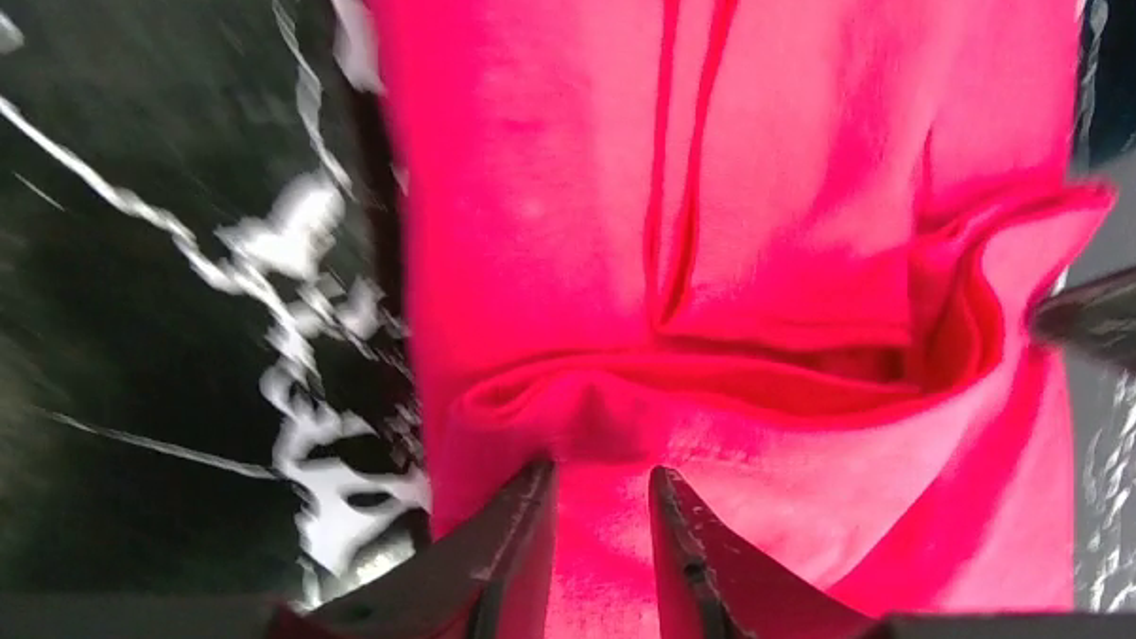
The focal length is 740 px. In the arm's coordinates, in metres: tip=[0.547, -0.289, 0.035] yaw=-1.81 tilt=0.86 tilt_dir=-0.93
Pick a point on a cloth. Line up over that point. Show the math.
Cloth: pixel (745, 208)
Going straight down, the gripper lands at: (583, 472)
Offset right in the image ≈ 0.048 m
Offset up in the image ≈ 0.054 m
Image right, in the arm's axes = (cos(yaw), sin(yaw)) = (cos(-1.81), sin(-1.81)) = (-0.237, -0.972)
Image up, in the arm's axes = (-sin(yaw), cos(yaw)) = (0.972, -0.237)
Move = offset right × image right + offset up × image up = 0.048 × (-0.237, -0.972) + 0.054 × (0.972, -0.237) = (0.041, -0.059) m
Goal = tip + move = (0.547, -0.289) + (0.041, -0.059) = (0.588, -0.348) m
Length of the move = √(0.041² + (-0.059)²) = 0.072 m
Lined up already (within 0.02 m)? 0.072 ≥ 0.02, so no
